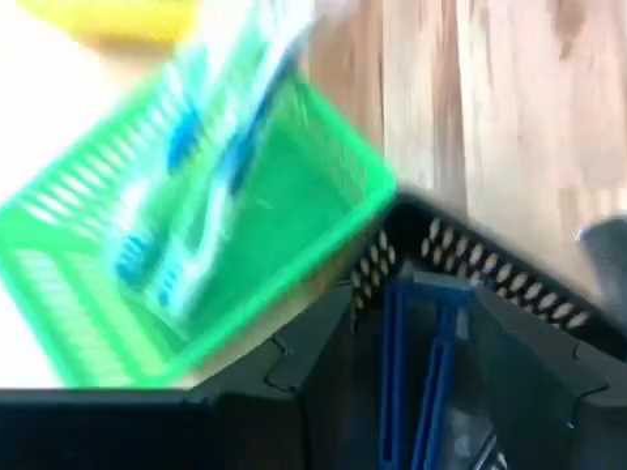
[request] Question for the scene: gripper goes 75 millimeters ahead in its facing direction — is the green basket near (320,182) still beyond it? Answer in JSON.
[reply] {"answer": true}
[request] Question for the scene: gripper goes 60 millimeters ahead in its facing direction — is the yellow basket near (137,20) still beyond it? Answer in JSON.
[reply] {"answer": true}
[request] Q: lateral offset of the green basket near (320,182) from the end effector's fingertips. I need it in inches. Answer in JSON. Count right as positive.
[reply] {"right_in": -1.6}
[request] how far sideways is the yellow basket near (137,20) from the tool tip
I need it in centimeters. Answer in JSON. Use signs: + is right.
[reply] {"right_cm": -13.7}
